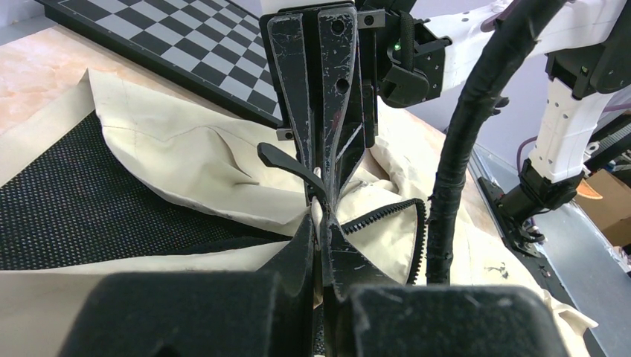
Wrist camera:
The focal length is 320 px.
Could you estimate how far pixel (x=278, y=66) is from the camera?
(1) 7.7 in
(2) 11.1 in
1
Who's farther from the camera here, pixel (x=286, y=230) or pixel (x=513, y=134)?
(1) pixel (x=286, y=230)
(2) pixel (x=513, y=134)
2
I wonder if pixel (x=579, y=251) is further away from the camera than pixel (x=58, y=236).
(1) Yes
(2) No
1
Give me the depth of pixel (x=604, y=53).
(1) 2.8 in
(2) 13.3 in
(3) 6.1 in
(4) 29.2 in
2
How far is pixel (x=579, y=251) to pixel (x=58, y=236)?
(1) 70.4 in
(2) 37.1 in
2
